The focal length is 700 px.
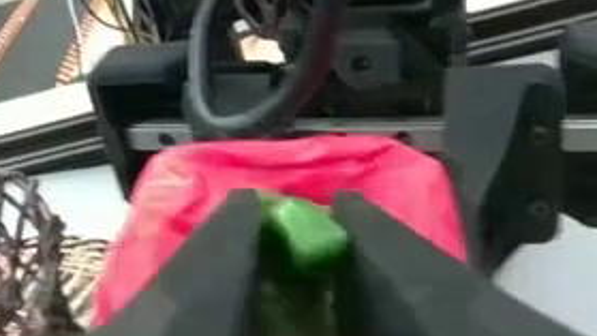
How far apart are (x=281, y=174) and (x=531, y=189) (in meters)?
0.100

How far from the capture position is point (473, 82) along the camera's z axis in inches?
7.36

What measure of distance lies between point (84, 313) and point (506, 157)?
306 mm

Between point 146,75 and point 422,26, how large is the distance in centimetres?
8.7

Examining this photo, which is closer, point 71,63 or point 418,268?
point 418,268

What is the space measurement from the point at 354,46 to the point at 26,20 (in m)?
3.550

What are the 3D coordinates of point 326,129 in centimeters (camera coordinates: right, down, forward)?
(0.8, -1.2, 21.6)

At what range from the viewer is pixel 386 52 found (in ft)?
0.689

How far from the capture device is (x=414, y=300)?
7.3cm

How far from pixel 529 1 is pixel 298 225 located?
51.8 cm

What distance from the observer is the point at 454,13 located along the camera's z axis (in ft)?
0.714

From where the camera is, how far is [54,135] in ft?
1.951

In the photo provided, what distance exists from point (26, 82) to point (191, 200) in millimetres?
2929

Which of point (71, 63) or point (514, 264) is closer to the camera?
point (514, 264)

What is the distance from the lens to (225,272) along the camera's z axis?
77 millimetres

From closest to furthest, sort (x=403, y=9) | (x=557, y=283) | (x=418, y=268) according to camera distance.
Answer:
1. (x=418, y=268)
2. (x=403, y=9)
3. (x=557, y=283)

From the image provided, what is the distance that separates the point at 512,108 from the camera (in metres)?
0.180

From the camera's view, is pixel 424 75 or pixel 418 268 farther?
pixel 424 75

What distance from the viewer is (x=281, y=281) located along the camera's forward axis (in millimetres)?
100

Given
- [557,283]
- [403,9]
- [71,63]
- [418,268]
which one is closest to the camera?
[418,268]

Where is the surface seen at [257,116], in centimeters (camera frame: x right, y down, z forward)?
(-1.1, -1.4, 18.8)

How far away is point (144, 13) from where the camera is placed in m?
0.488

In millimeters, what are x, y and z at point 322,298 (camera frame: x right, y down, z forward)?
(3, 18, 101)
